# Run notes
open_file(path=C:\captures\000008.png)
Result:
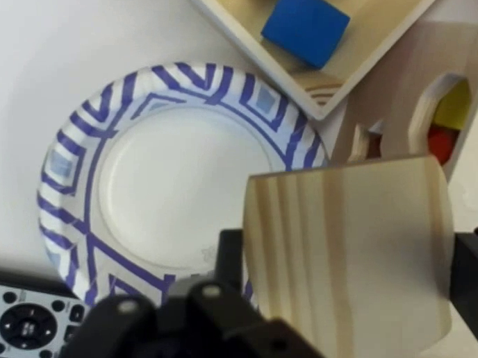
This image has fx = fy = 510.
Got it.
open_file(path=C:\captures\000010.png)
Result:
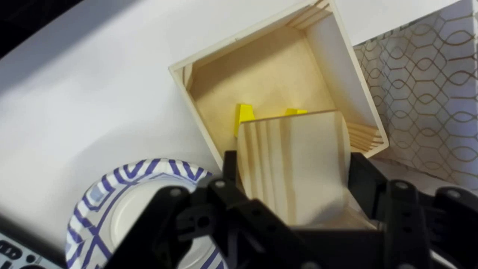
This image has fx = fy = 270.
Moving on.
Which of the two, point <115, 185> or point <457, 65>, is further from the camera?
Point <115, 185>
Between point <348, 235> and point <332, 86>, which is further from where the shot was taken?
Point <332, 86>
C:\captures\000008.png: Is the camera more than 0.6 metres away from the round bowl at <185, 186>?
No
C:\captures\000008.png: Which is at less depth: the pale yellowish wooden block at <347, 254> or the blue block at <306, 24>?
The pale yellowish wooden block
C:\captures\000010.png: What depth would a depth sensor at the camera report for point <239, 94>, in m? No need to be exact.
~0.25 metres
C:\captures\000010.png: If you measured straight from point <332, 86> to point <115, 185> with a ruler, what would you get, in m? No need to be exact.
~0.21 metres
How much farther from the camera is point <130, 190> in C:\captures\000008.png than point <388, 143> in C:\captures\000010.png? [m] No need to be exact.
0.05 metres
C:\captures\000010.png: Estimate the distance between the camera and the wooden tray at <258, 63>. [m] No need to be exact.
~0.25 metres
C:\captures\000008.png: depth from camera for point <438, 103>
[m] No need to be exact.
~0.23 metres
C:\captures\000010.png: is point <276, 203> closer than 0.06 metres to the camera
No
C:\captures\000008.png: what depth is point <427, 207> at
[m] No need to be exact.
~0.16 metres
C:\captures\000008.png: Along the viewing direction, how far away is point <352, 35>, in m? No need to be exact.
~0.26 metres
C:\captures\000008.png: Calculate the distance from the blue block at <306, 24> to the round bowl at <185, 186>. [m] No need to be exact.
~0.11 metres
